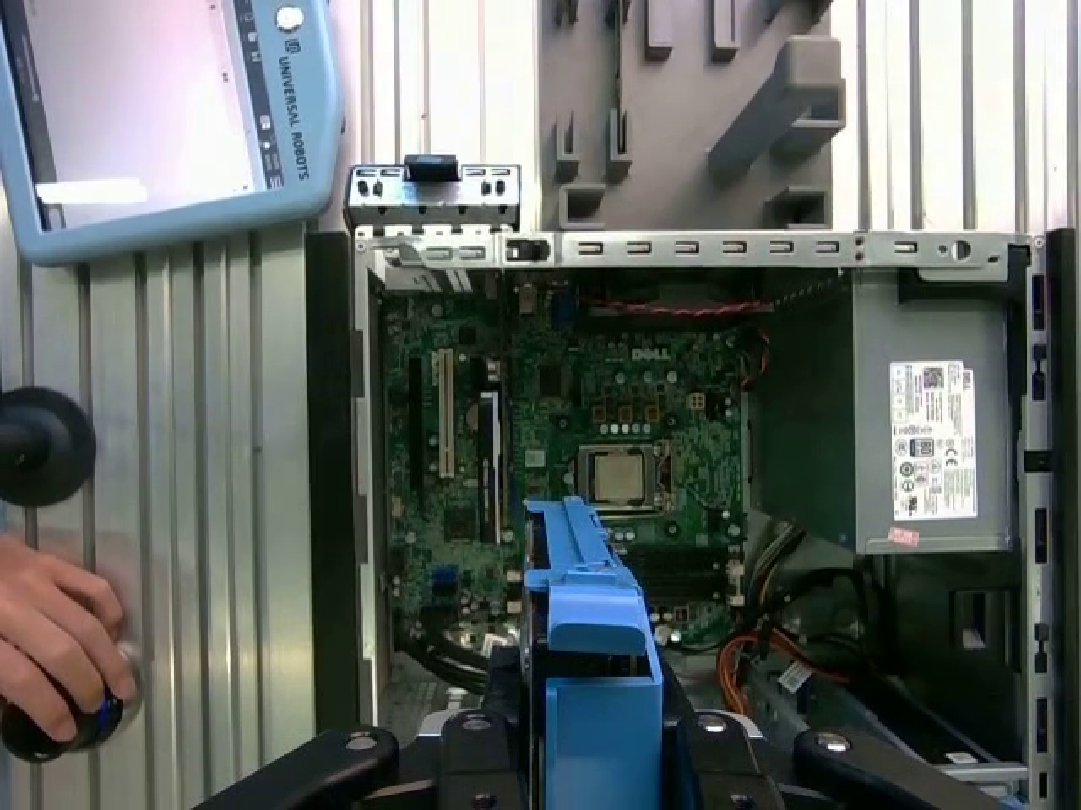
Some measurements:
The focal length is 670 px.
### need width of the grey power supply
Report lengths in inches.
5.8

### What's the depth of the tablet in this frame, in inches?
17.1

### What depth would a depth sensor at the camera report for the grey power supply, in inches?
12.8

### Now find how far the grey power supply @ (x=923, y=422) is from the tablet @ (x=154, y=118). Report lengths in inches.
19.5

